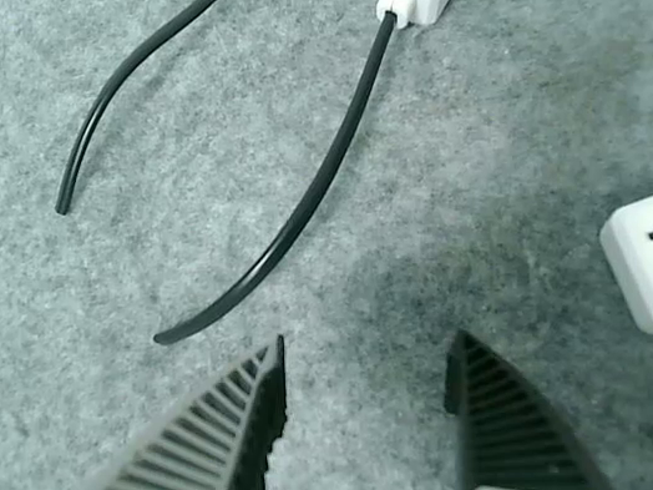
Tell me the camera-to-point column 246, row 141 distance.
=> 0.183 metres or so.
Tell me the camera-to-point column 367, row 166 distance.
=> 0.169 metres or so.
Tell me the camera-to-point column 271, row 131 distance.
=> 0.181 metres or so.
